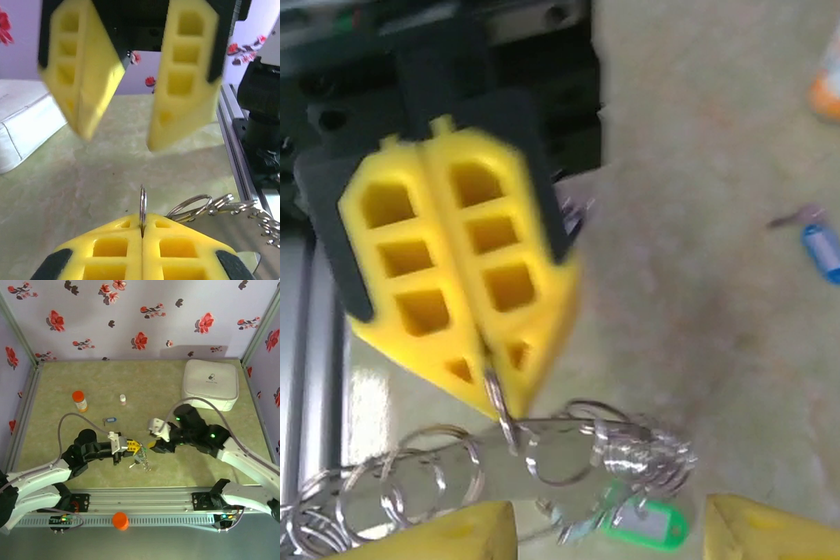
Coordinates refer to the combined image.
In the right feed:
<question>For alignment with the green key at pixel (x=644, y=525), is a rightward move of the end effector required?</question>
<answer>yes</answer>
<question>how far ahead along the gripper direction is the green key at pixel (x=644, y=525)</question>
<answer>Something like 138mm.</answer>
